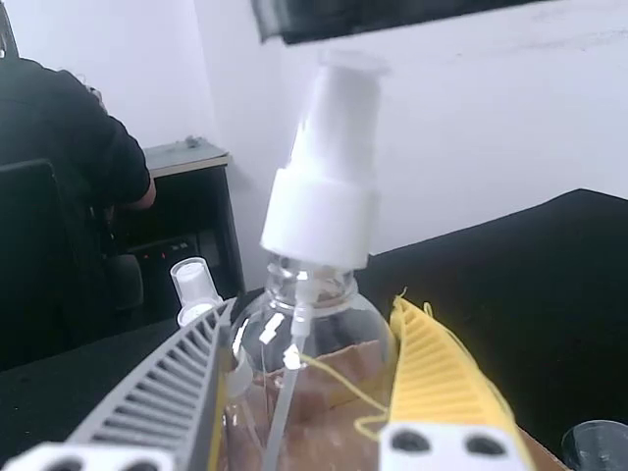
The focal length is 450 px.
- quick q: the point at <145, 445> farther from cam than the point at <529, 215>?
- No.
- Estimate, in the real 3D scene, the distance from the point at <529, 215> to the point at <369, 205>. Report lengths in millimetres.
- 694 millimetres.
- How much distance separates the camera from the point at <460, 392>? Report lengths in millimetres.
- 89 millimetres.
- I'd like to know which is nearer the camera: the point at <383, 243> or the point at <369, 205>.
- The point at <369, 205>.
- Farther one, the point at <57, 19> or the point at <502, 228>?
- The point at <57, 19>.
